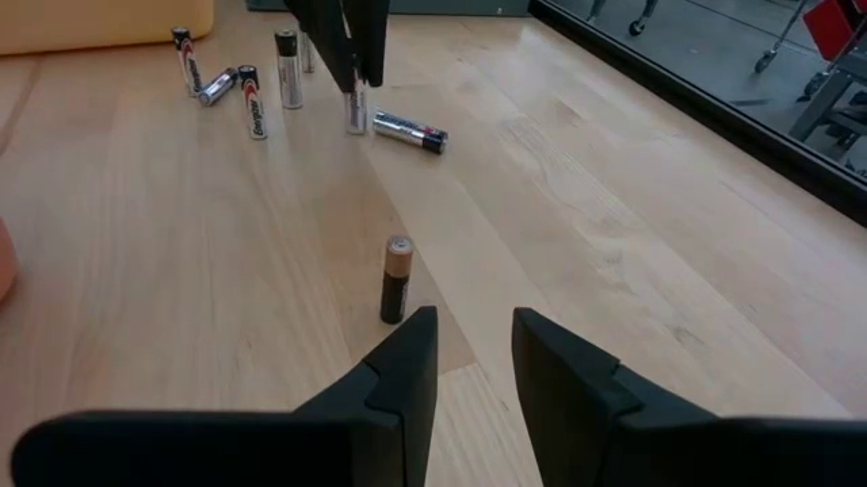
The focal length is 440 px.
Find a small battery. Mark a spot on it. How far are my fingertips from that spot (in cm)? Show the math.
Where the fingertips would meet: at (479, 321), depth ≈ 10.9 cm
Small battery: at (401, 129), depth ≈ 28.6 cm
Ahead = object depth − fingertip depth = 28.6 − 10.9 = 17.7 cm
Right of the fingertips ≈ -3.3 cm
Down from the fingertips ≈ -9.5 cm
Distance = √(ahead² + right² + down²) = √(17.7² + (-3.3)² + (-9.5)²) = 20.4 cm
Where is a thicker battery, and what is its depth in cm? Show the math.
Position in the image: (285, 38)
Opposite edges: (285, 30), (293, 108)
Apparent size = √((293 − 285)² + (108 − 30)²) = 78 px
Physical size ≈ 5.0 cm
Distance from the camera = focal length × physical size ÷ apparent size = 440 × 5.0 ÷ 78 = 28.2 cm
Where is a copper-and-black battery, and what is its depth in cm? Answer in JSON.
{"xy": [398, 245], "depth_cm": 16.0}
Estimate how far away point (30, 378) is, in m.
0.149
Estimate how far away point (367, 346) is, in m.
0.176
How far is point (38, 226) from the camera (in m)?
0.198
